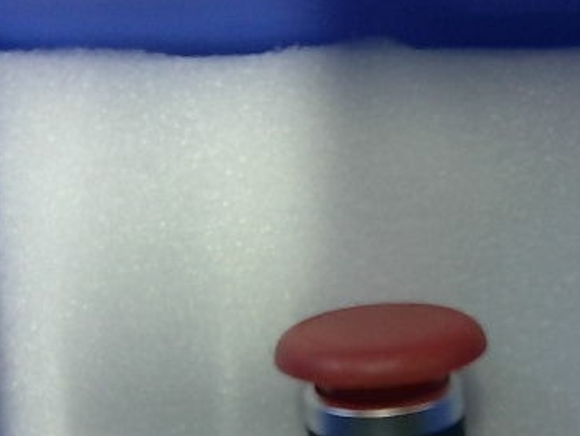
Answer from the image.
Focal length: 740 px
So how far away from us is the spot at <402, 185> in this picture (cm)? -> 15.3 centimetres.
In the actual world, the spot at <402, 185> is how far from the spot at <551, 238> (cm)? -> 3.3 centimetres.
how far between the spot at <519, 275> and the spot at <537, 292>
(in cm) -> 0.5 centimetres.
